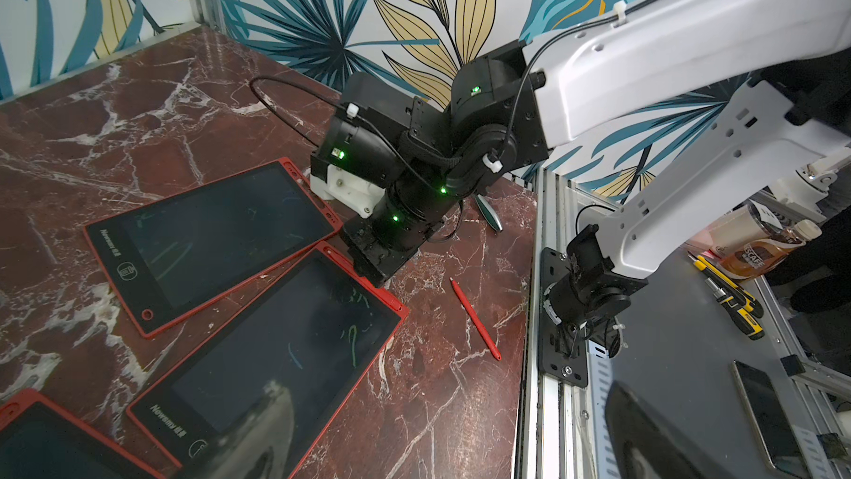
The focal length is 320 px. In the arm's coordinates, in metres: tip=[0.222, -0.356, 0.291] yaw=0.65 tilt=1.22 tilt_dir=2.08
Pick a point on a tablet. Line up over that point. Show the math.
Tablet: at (177, 251)
Spot straight below the gripper: (346, 476)
Offset right in the image ≈ -0.220 m
Offset up in the image ≈ 0.180 m
Image right, in the arm's axes = (cos(yaw), sin(yaw)) = (cos(0.65), sin(0.65)) = (0.796, 0.605)
Image up, in the arm's axes = (-sin(yaw), cos(yaw)) = (-0.605, 0.796)
Move = offset right · image right + offset up · image up = -0.220 · (0.796, 0.605) + 0.180 · (-0.605, 0.796) = (-0.284, 0.010) m
New position = tip + move = (0.222, -0.356) + (-0.284, 0.010) = (-0.062, -0.346) m
Length of the move = √((-0.284)² + 0.010²) = 0.284 m
Lined up to begin with (within 0.02 m)? 0.284 ≥ 0.02, so no
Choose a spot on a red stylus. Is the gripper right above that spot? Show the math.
Red stylus: at (482, 329)
Spot straight below the gripper: (346, 476)
Offset right in the image ≈ 0.146 m
Offset up in the image ≈ 0.146 m
Image right, in the arm's axes = (cos(yaw), sin(yaw)) = (cos(0.65), sin(0.65)) = (0.796, 0.605)
Image up, in the arm's axes = (-sin(yaw), cos(yaw)) = (-0.605, 0.796)
Move = offset right · image right + offset up · image up = 0.146 · (0.796, 0.605) + 0.146 · (-0.605, 0.796) = (0.028, 0.205) m
New position = tip + move = (0.222, -0.356) + (0.028, 0.205) = (0.250, -0.151) m
Length of the move = √(0.028² + 0.205²) = 0.207 m
Lined up (within 0.02 m)? 0.207 ≥ 0.02, so no
